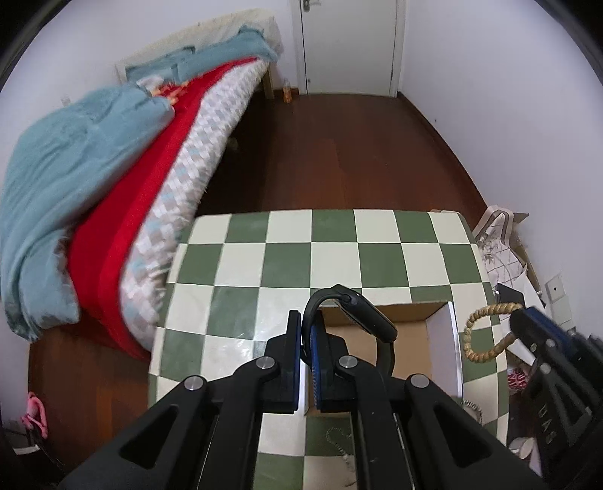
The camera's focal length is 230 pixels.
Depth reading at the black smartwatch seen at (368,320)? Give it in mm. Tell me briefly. Looks like 103 millimeters.
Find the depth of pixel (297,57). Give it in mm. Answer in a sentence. The camera is 1447 millimeters from pixel (297,57).
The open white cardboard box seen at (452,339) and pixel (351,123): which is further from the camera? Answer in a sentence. The farther one is pixel (351,123).
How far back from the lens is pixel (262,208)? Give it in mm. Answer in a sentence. It's 1031 millimeters away.
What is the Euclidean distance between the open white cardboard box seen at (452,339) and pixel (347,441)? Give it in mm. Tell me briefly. ~184 millimeters
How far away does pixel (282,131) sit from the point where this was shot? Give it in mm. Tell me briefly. 1400 millimeters from the camera.
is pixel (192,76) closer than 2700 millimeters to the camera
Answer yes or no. yes
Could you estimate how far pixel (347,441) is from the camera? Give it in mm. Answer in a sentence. It's 222 millimeters away.
